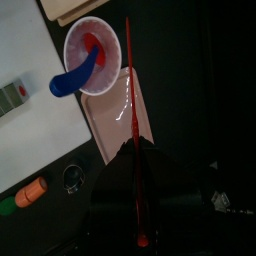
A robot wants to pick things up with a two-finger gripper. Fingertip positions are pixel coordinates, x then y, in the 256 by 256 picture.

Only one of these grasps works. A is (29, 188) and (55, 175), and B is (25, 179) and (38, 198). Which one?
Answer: B

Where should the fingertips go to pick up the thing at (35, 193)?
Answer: [[27, 171], [28, 207]]

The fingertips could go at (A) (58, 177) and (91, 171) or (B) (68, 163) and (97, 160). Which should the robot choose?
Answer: A

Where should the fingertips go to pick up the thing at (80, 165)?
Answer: [[60, 174], [90, 172]]

